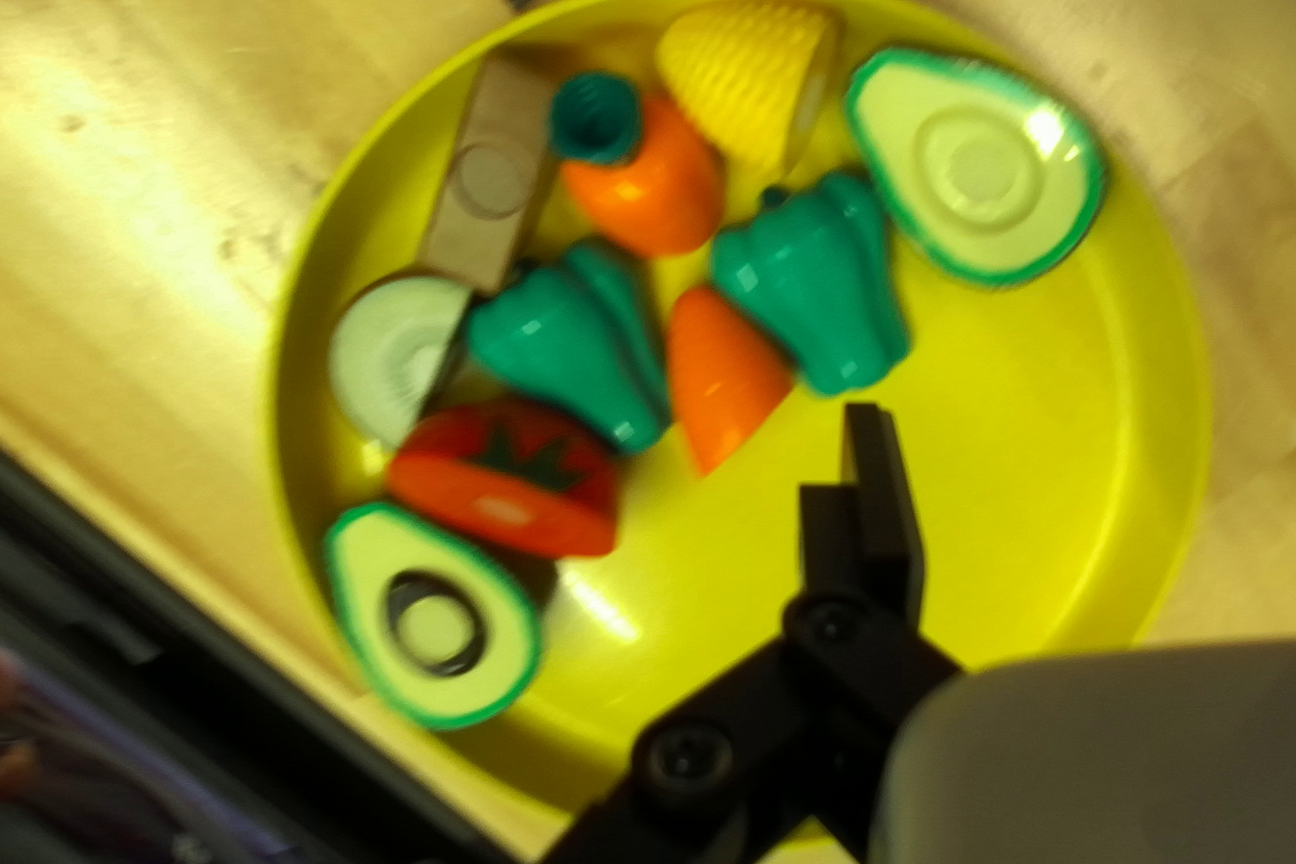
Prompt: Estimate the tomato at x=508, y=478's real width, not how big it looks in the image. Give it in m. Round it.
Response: Approximately 0.05 m.

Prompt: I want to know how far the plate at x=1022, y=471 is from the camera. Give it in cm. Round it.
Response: I'd estimate 28 cm.

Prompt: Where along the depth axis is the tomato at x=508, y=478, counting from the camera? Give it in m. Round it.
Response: Around 0.22 m.

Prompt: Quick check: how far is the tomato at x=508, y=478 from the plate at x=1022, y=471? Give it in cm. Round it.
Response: Best guess: 15 cm.

